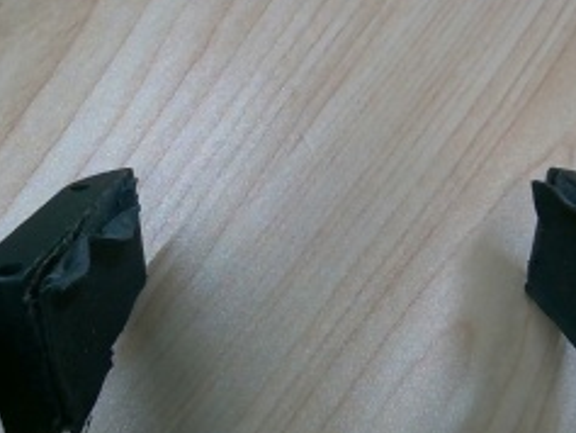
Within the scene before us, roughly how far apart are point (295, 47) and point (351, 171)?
36mm

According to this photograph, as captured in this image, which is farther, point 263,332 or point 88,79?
point 88,79

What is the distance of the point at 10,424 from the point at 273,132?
74mm

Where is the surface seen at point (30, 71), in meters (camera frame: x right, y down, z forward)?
(-0.060, -0.034, 0.125)

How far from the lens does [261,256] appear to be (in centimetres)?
10.5

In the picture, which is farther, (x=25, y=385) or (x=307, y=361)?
(x=307, y=361)

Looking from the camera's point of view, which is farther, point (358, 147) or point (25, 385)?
point (358, 147)

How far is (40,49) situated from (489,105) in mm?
107

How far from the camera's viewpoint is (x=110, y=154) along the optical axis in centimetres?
11.5

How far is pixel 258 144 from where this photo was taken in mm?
115

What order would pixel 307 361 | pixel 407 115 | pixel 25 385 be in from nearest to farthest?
pixel 25 385 → pixel 307 361 → pixel 407 115

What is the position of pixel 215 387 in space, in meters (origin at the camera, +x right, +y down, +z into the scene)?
(-0.013, 0.031, 0.094)

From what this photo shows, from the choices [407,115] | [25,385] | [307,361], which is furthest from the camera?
[407,115]

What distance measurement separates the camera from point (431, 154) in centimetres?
11.4

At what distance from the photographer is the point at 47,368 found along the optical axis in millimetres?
63

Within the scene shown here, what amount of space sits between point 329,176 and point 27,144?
66 millimetres

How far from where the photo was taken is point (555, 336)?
0.097 m

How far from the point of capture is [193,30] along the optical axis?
0.425ft

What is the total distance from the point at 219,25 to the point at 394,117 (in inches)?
1.93

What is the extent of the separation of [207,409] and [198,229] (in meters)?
0.035

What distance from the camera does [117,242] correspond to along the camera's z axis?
0.081 meters

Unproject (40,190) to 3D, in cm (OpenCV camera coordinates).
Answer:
(-5.2, -0.5, 11.2)

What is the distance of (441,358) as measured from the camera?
9.6 centimetres
